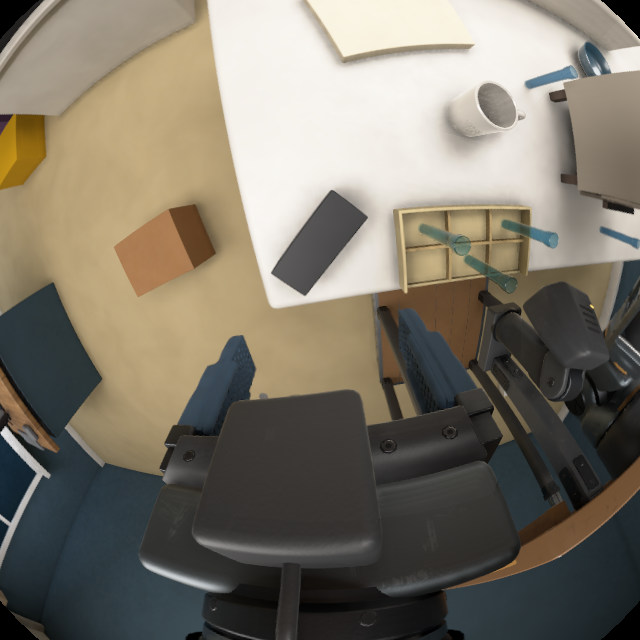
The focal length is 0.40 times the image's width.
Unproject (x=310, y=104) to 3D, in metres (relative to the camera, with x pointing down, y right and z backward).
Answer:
(-0.288, -0.013, -0.258)

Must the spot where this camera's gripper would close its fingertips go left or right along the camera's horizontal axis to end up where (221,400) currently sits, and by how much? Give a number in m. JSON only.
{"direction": "left", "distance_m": 0.046}

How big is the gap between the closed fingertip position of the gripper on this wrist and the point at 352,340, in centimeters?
119.0

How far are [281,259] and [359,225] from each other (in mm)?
104

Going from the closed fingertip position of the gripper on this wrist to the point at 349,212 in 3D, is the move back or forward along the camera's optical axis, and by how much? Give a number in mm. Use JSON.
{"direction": "forward", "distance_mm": 125}

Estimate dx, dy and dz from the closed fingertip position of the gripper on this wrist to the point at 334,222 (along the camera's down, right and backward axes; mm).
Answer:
(-129, 16, -131)

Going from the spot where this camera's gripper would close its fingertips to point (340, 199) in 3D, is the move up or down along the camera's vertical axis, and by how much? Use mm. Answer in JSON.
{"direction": "up", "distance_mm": 153}

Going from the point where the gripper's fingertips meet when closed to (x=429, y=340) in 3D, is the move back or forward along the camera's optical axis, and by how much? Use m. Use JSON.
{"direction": "back", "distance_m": 0.045}

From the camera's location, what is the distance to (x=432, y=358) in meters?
0.10

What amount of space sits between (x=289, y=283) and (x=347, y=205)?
12.2 cm

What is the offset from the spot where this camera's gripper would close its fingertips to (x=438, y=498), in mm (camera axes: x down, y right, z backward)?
(27, 25, 114)

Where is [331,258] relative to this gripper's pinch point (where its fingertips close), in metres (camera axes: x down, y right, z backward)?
(-0.089, 0.013, -0.152)

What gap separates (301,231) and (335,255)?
0.167ft

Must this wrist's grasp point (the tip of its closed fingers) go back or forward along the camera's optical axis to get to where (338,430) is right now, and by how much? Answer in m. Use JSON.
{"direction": "back", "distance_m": 0.113}

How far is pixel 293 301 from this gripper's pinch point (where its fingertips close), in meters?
0.25

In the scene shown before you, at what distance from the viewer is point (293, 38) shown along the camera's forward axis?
0.20 meters

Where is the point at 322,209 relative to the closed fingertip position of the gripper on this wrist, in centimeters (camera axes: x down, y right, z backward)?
(-14.2, 0.1, -12.3)

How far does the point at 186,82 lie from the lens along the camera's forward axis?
0.69m

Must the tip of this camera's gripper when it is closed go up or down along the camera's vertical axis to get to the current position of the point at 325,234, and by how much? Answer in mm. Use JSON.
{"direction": "up", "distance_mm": 116}

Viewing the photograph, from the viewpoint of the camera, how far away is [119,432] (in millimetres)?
1896
